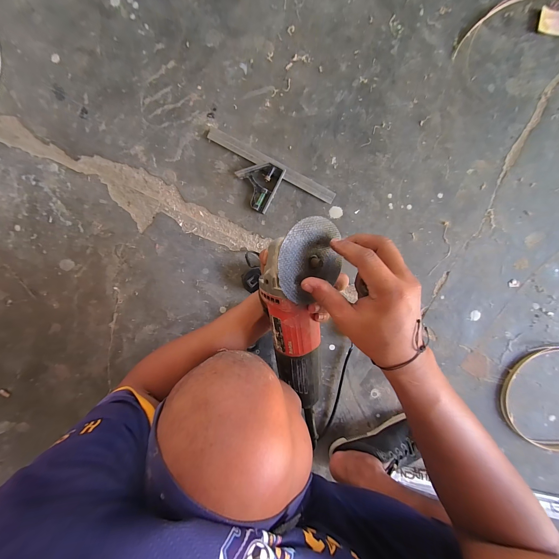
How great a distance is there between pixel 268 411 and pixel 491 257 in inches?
24.85

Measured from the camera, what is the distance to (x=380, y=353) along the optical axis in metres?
0.229

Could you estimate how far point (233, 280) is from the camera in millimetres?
574

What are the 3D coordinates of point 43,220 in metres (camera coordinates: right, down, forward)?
(-0.556, -0.139, 0.577)

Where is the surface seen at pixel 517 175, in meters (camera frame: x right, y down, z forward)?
(0.523, -0.229, 0.539)

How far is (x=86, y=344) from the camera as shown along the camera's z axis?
60.4 cm

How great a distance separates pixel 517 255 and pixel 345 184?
16.51 inches

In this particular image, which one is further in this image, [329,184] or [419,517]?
[329,184]

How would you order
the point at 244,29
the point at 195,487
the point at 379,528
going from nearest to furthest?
the point at 195,487
the point at 379,528
the point at 244,29

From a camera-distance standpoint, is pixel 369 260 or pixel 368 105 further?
pixel 368 105

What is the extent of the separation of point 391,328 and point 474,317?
0.508 m

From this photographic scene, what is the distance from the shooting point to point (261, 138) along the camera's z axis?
1.775 feet

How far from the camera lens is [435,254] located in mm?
558

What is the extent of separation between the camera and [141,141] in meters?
0.554

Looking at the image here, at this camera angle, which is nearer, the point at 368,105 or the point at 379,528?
the point at 379,528

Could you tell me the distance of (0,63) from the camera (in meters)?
0.557

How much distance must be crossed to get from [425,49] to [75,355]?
106.0 cm

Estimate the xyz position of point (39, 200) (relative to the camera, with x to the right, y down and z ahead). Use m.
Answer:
(-0.563, -0.186, 0.576)

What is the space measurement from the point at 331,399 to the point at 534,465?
526mm

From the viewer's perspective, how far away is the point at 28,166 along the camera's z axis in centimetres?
57.0

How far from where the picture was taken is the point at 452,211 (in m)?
0.544

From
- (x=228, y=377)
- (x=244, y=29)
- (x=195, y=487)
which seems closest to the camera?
(x=195, y=487)

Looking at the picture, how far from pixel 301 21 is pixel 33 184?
0.701 m
